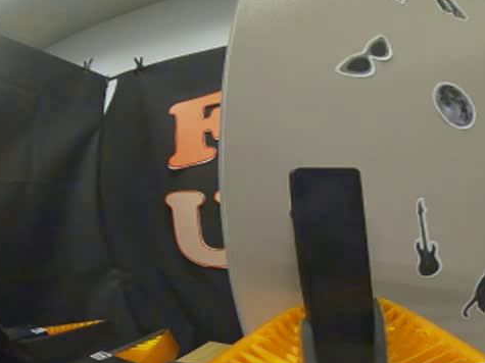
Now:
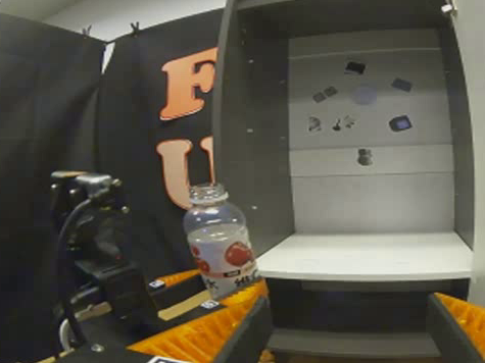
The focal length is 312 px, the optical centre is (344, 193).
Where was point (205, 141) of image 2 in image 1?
[218, 194]
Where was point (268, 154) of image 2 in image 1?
hidden
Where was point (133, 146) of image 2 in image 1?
[139, 196]
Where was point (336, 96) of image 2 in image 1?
hidden
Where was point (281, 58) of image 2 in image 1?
hidden
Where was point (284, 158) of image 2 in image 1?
hidden
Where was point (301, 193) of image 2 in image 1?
hidden
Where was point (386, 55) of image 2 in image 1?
hidden
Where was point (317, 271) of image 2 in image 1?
hidden
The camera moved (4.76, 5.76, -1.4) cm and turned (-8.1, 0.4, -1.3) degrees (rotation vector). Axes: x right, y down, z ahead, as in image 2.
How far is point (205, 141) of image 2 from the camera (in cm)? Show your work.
Same point in image 1: (218, 194)
Lens distortion: too large to triangulate
Estimated depth ~ 96.8 cm
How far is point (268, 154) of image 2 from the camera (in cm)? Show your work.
Same point in image 1: hidden, so can't triangulate
Estimated depth ~ 63.2 cm
